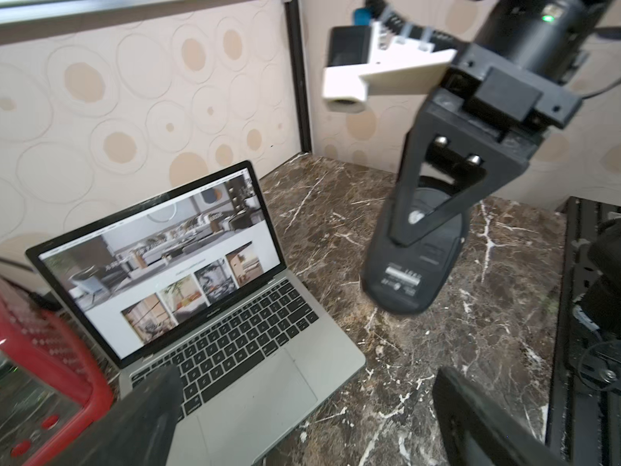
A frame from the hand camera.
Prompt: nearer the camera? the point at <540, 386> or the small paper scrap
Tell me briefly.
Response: I can't spot any small paper scrap.

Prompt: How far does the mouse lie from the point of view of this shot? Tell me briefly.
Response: Measured from the camera, the mouse is 181 millimetres away.

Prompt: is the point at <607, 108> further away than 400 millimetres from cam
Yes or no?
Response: yes

